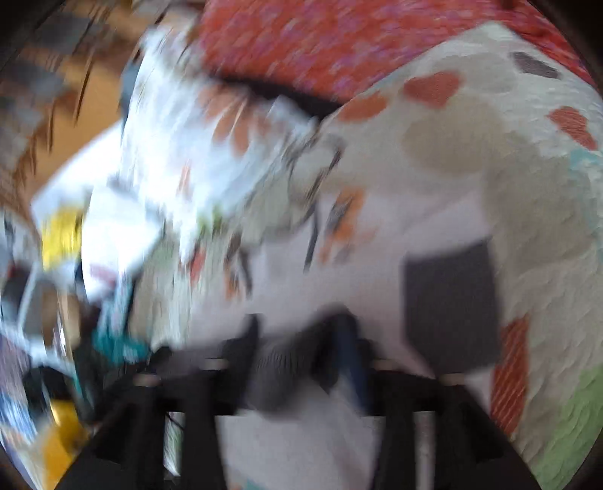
Which is farther away in this picture, the surface at x=127, y=121 or the surface at x=267, y=284? -> The surface at x=127, y=121
Which is farther away in this picture, the surface at x=387, y=120 or the surface at x=179, y=261? -> The surface at x=179, y=261
Which is farther away in this picture, the surface at x=205, y=312 or the surface at x=340, y=120? -> The surface at x=205, y=312
How far off is the surface at x=205, y=312 from the surface at x=127, y=121? -> 462 mm
From the surface at x=264, y=100, how far is the surface at x=267, y=284? -> 320 mm
Give me the depth of the surface at x=264, y=100. -> 341 mm
